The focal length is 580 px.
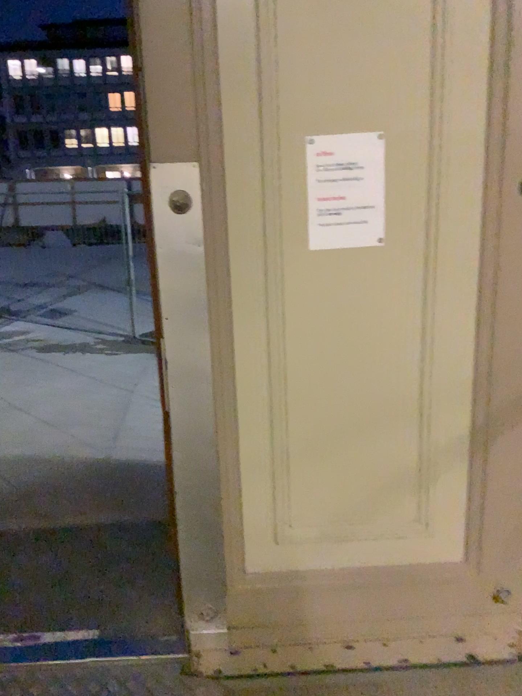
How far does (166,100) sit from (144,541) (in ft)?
6.24

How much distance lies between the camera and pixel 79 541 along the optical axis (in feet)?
8.65

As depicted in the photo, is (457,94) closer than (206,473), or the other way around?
(457,94)

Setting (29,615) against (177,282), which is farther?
(29,615)

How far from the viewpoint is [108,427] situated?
4178 millimetres

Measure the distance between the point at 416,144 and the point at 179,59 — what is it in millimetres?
653

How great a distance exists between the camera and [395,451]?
5.76ft

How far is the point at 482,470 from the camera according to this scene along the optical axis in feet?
5.78

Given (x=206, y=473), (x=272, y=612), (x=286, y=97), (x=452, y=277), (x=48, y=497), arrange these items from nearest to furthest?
(x=286, y=97)
(x=452, y=277)
(x=206, y=473)
(x=272, y=612)
(x=48, y=497)

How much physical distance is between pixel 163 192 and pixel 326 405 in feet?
2.49

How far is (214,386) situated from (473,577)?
40.8 inches

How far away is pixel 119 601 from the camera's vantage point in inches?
86.8

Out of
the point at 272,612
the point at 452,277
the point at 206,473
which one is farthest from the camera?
the point at 272,612

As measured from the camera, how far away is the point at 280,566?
1.83 metres

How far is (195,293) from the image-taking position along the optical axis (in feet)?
5.25

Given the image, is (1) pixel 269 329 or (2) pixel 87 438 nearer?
(1) pixel 269 329

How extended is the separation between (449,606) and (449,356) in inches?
32.8

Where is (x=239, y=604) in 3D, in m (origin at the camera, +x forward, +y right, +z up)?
(1.85, -0.07, -0.82)

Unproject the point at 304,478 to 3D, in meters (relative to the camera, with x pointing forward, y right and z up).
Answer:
(1.77, 0.13, -0.40)

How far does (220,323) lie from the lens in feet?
5.35

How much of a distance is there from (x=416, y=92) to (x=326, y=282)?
55cm

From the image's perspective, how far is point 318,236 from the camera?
5.21ft

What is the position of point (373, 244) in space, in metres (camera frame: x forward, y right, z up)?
(1.60, 0.31, 0.29)
